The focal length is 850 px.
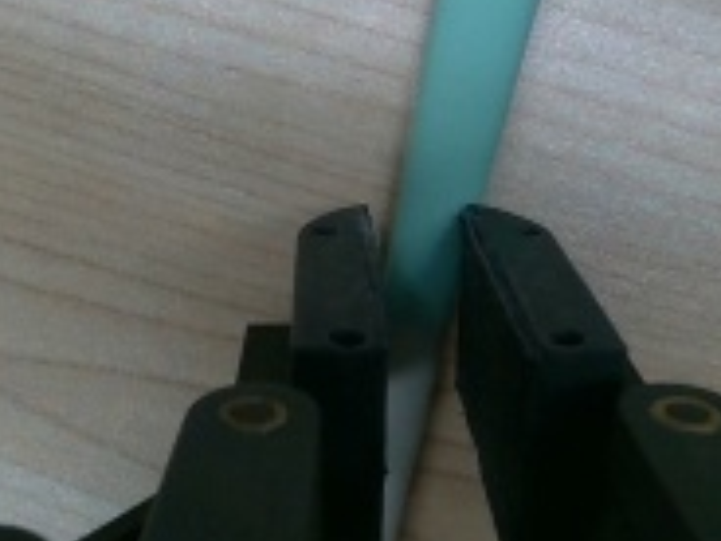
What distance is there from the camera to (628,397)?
0.07 metres

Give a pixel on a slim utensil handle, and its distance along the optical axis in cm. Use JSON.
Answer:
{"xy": [495, 9], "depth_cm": 10.4}

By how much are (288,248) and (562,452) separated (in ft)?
0.17

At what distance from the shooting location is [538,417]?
0.07 metres

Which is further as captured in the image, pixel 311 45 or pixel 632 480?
pixel 311 45

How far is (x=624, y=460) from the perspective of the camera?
0.07 m

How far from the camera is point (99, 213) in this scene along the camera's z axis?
0.11 m

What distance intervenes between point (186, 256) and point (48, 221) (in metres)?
0.02

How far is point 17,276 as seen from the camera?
0.11 m

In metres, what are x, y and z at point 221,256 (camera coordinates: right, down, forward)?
(-0.019, -0.002, 0.115)

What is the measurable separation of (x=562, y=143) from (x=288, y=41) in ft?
0.13

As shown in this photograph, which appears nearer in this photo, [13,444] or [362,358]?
[362,358]

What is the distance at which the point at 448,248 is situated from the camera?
0.307ft

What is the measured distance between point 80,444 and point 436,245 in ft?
0.20

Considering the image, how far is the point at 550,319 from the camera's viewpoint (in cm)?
7.6

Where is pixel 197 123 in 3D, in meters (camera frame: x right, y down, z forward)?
(-0.021, -0.019, 0.111)

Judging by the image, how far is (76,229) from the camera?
113mm
